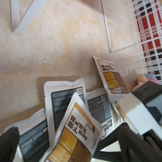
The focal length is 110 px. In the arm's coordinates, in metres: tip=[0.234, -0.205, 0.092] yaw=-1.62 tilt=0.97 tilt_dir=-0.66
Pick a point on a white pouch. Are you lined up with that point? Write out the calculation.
White pouch: pixel (76, 133)
Where the gripper would land if lowered vertically: (32, 121)
Gap right in the picture ≈ 0.057 m
Gap up in the picture ≈ -0.016 m
Picture right, in the arm's axes = (cos(yaw), sin(yaw)) = (cos(-1.62), sin(-1.62)) = (-0.049, -0.999)
Picture up, in the arm's axes = (-sin(yaw), cos(yaw)) = (0.999, -0.049)
Move = gap right · picture right + gap up · picture up = 0.057 · (-0.049, -0.999) + (-0.016) · (0.999, -0.049) = (-0.019, -0.056) m
New position = tip + move = (0.234, -0.205) + (-0.019, -0.056) = (0.215, -0.261) m
Distance to move = √((-0.019)² + (-0.056)²) = 0.059 m
Lined up (within 0.02 m)? 0.059 ≥ 0.02, so no
